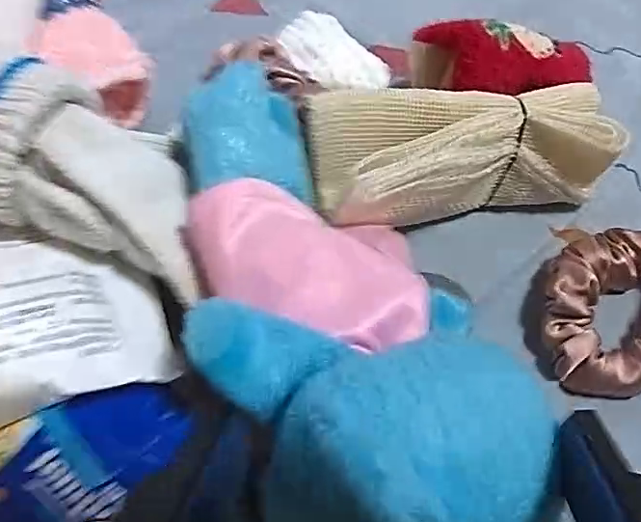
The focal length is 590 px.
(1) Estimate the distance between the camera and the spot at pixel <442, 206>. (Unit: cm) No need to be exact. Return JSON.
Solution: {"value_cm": 19}
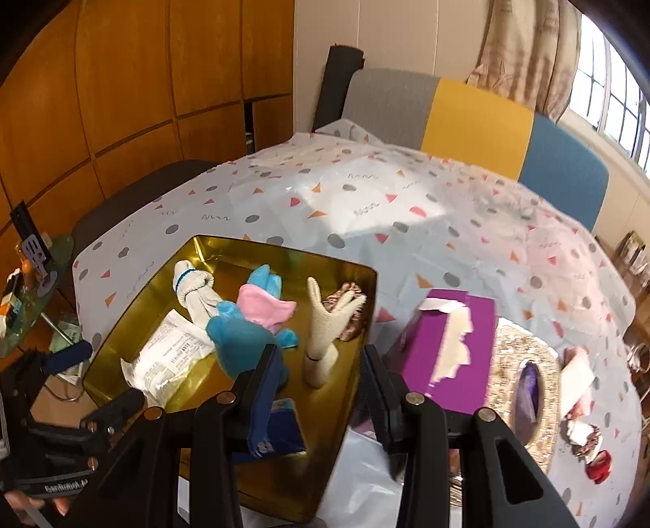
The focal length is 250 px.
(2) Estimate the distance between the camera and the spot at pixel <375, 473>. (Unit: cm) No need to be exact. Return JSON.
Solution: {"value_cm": 19}
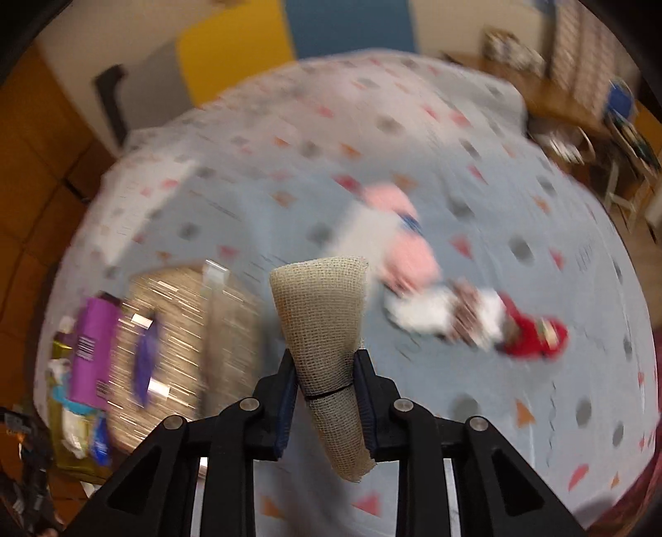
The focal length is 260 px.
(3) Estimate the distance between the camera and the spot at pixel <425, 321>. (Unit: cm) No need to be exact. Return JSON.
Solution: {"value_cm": 21}
